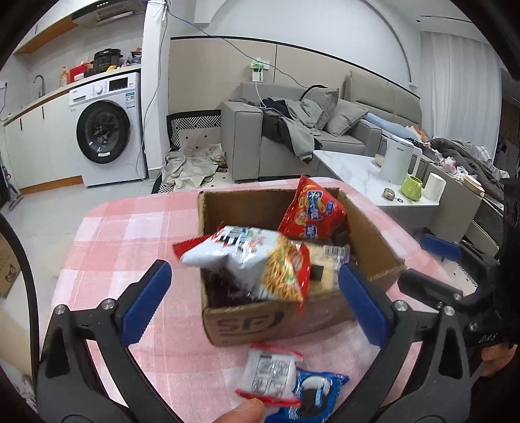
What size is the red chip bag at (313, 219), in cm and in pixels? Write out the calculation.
True size ≈ 6.4 cm
Edges: (305, 238), (326, 190)
Size in pixels = √((326 - 305)² + (238 - 190)²) = 52 px
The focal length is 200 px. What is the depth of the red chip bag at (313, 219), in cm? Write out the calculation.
Depth = focal length × true size / size in pixels = 200 × 6.4 / 52 = 24.6 cm
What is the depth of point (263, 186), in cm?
52.1
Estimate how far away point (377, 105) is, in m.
2.061
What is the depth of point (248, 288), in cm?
14.6
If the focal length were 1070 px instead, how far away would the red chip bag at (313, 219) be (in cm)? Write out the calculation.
Depth = focal length × true size / size in pixels = 1070 × 6.4 / 52 = 131.7 cm
